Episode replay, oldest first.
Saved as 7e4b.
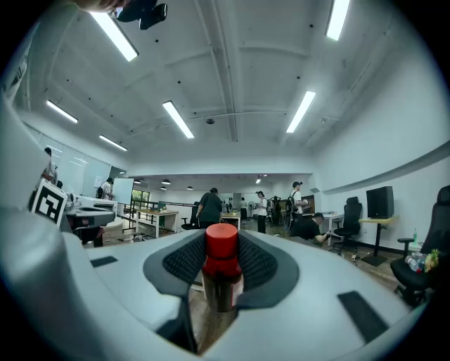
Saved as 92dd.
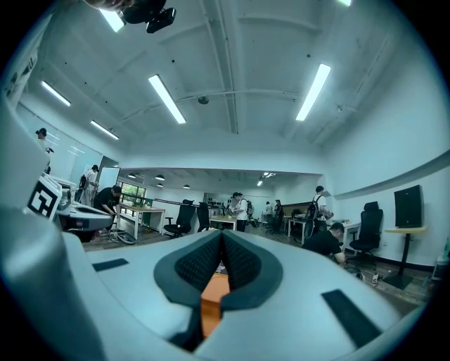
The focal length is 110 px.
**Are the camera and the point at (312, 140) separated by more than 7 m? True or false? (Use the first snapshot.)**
false

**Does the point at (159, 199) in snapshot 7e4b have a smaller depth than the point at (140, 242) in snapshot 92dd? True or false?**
false

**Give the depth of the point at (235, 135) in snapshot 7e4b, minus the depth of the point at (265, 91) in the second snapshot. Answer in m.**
1.94 m

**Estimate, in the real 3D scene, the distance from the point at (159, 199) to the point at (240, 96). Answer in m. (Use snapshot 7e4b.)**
6.82 m

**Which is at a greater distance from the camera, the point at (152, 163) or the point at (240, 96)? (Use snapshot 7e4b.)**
the point at (152, 163)

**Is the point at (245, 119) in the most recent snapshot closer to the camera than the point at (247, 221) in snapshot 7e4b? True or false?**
true

